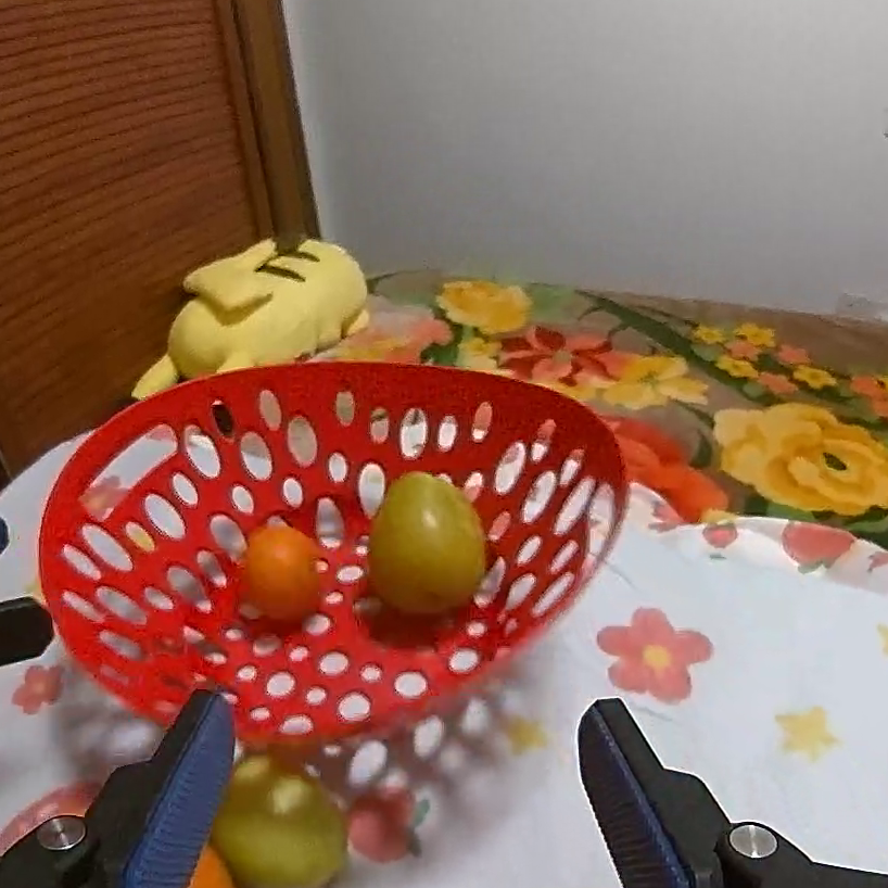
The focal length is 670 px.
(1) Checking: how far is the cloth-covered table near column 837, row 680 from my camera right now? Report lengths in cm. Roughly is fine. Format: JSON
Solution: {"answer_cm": 26}
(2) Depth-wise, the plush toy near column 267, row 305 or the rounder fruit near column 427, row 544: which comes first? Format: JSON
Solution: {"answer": "rounder fruit"}
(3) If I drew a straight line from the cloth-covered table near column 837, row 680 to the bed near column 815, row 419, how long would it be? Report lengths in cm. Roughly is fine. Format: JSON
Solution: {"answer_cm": 81}
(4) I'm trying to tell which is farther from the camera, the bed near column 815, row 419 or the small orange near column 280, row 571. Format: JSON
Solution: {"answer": "bed"}
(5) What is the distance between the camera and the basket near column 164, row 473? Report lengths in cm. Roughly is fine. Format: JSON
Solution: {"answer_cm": 33}
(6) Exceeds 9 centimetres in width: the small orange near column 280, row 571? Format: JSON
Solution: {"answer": false}
